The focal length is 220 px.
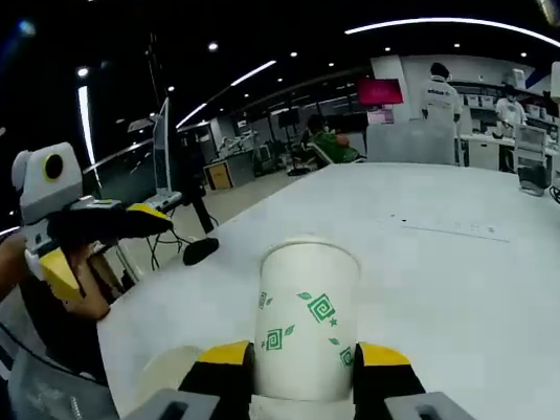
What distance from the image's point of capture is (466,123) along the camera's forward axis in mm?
1782

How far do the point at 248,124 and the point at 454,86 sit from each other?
4971mm

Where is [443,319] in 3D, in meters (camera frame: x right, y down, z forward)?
(0.190, 0.124, 0.181)

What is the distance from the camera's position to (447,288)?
22.1 cm

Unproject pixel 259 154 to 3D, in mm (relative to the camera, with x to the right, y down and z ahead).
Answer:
(-521, -1358, 5255)

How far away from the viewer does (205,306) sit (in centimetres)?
33.0

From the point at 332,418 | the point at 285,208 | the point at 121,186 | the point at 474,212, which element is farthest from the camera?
the point at 121,186

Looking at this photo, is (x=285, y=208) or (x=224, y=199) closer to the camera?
(x=285, y=208)

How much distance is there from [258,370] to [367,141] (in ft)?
3.649

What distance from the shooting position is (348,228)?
453 millimetres

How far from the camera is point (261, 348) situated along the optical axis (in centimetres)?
8.9

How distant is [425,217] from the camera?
0.410 metres

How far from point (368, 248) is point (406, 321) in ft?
0.567

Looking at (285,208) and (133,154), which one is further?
(133,154)

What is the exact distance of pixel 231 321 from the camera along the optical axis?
28.5 centimetres

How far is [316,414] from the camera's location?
5.27 inches

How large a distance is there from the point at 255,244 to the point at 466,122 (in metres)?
2.849

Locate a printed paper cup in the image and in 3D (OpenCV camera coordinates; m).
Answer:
(306,319), at (0.011, 0.050, 0.091)
